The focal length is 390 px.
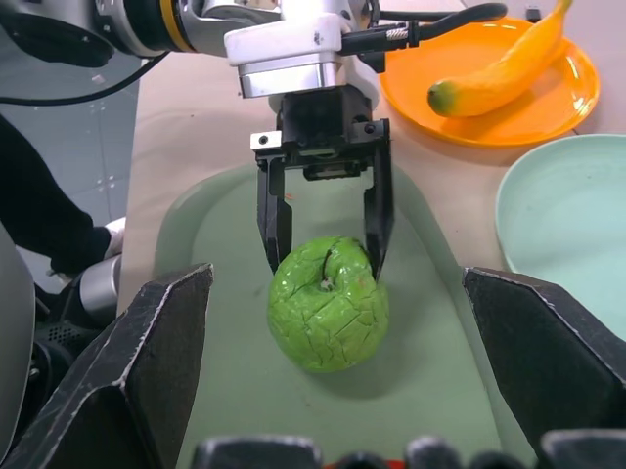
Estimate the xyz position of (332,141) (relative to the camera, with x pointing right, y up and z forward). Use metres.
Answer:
(0.012, 0.048, 0.200)

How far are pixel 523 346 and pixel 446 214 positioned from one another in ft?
0.730

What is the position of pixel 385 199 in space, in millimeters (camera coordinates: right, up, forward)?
(41, 18, 207)

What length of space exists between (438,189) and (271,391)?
0.634 feet

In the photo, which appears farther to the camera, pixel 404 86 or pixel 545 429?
pixel 404 86

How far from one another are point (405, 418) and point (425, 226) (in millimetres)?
132

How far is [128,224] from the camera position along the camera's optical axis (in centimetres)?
30.5

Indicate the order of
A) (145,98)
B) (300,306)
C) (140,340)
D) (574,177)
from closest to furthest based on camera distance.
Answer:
1. (140,340)
2. (300,306)
3. (574,177)
4. (145,98)

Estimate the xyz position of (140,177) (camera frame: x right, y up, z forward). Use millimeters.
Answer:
(-146, 49, 334)

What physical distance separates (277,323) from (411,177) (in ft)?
0.568

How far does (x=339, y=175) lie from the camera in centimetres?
23.9

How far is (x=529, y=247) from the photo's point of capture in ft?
0.870

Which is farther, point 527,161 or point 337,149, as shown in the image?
point 527,161

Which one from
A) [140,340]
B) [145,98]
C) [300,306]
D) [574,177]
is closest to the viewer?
[140,340]

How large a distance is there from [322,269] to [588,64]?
1.079ft

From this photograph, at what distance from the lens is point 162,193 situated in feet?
1.053

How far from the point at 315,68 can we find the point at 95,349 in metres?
0.129

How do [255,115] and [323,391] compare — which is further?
[255,115]

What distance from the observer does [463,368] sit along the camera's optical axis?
22.3 centimetres

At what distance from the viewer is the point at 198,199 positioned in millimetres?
309

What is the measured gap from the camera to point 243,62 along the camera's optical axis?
6.10 inches

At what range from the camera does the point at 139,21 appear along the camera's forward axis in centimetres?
26.1

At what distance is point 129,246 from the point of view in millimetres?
293
